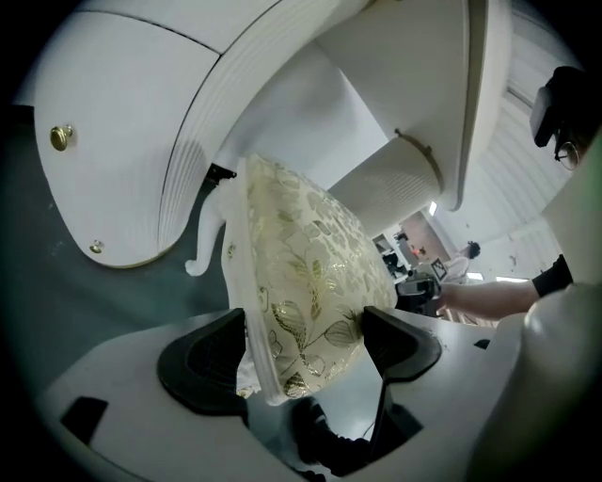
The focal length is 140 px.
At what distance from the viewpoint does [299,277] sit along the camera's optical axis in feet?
0.33

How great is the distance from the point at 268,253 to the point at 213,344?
6.5cm

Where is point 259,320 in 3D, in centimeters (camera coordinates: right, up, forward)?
(-2.8, -4.9, 7.9)

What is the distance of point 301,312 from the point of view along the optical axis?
0.296 feet

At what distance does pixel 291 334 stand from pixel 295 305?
0.02 meters

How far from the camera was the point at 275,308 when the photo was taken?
0.275 ft

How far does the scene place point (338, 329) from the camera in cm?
9.6

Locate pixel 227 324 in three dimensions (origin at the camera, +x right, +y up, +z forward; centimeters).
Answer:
(-4.3, -4.7, 6.8)

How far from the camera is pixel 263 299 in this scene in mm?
84

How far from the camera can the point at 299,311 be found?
0.09 meters

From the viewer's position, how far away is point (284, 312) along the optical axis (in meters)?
0.09

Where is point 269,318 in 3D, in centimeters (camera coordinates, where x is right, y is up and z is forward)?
(-2.1, -4.8, 8.0)

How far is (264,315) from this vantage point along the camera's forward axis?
0.265 feet

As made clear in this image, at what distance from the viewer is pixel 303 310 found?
0.300ft
